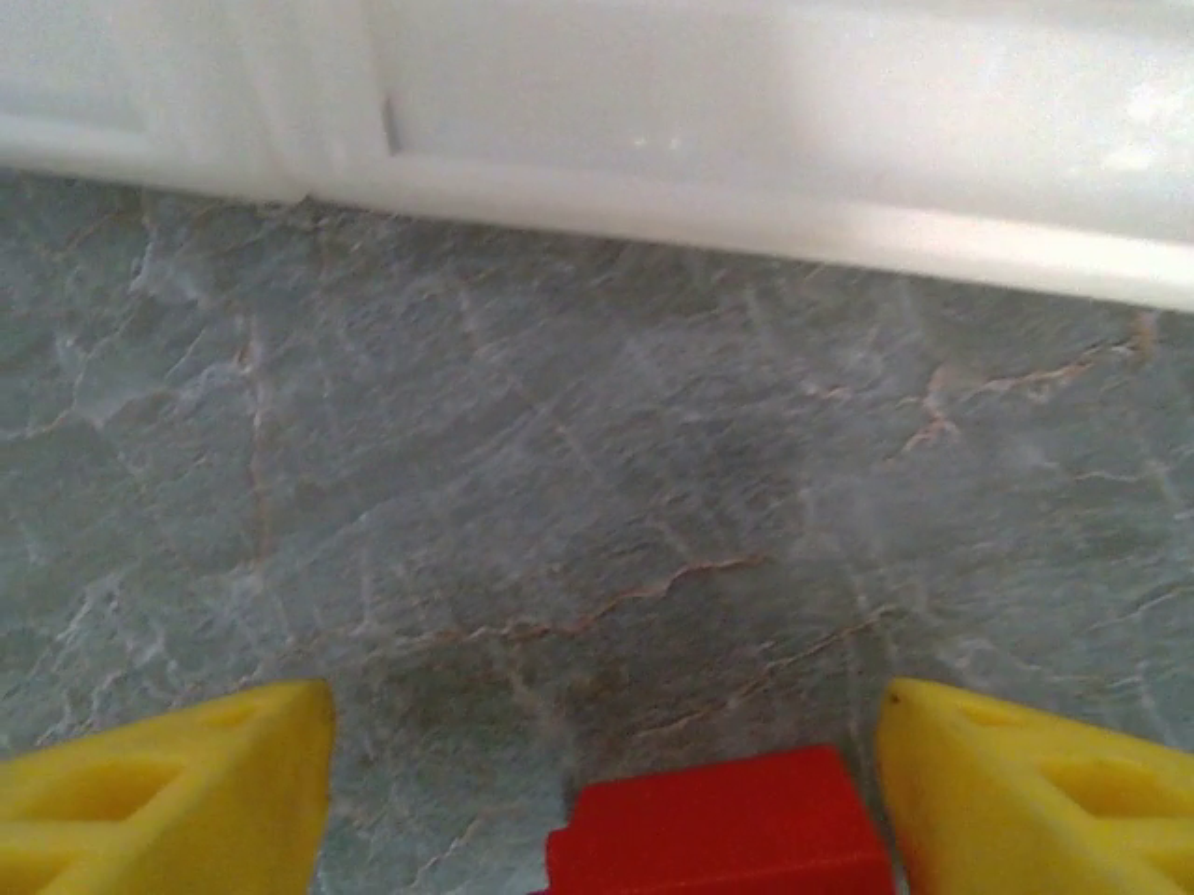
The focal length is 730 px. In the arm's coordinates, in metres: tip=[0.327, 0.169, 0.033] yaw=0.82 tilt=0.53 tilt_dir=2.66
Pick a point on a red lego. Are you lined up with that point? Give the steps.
Red lego: at (717, 845)
Going straight down, the gripper lands at: (625, 678)
Offset right in the picture ≈ 0.014 m
Offset up in the picture ≈ -0.015 m
Picture right, in the arm's axes = (cos(yaw), sin(yaw)) = (cos(0.82), sin(0.82)) = (0.682, 0.731)
Picture up, in the arm's axes = (-sin(yaw), cos(yaw)) = (-0.731, 0.682)
Move = offset right × picture right + offset up × picture up = 0.014 × (0.682, 0.731) + (-0.015) × (-0.731, 0.682) = (0.021, 0.000) m
New position = tip + move = (0.327, 0.169) + (0.021, 0.000) = (0.348, 0.169) m
Distance to move = √(0.021² + 0.000²) = 0.021 m
Lined up (within 0.02 m)? 0.021 ≥ 0.02, so no
